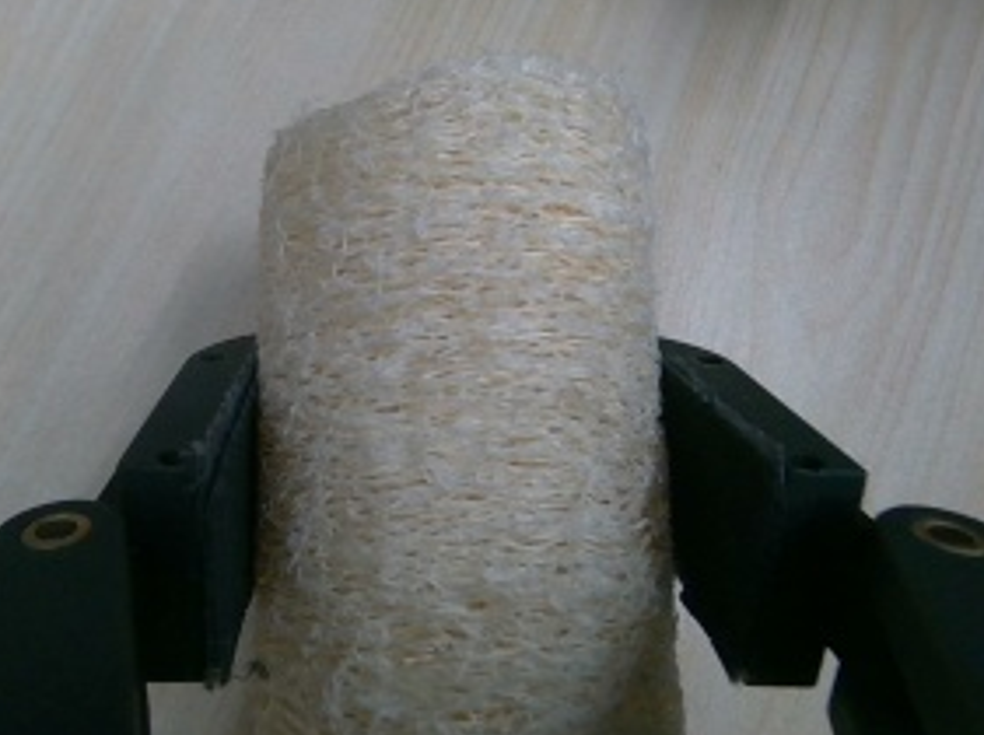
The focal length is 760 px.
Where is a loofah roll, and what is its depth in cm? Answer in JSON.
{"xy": [463, 628], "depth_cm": 6.1}
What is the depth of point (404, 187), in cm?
6.8
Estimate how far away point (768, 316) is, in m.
0.134
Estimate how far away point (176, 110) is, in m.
0.137
